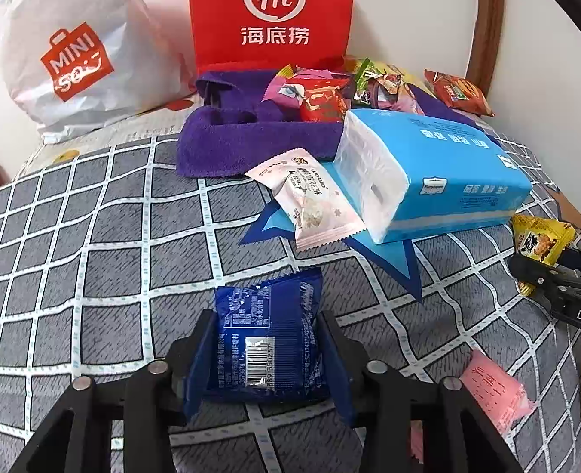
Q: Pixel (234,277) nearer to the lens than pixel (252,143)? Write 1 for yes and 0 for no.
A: 1
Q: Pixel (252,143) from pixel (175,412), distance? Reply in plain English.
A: The distance separating pixel (252,143) and pixel (175,412) is roughly 16.9 cm.
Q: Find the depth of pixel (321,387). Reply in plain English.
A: In camera coordinates, pixel (321,387) has a depth of 9.5 cm.
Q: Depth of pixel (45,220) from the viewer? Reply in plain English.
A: Relative to the camera, pixel (45,220) sits at a depth of 14.8 cm.
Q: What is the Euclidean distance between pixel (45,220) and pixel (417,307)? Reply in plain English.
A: The estimated distance from pixel (417,307) to pixel (45,220) is 28.0 cm.
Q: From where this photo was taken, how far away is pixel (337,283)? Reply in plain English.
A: In camera coordinates, pixel (337,283) has a depth of 14.0 cm.
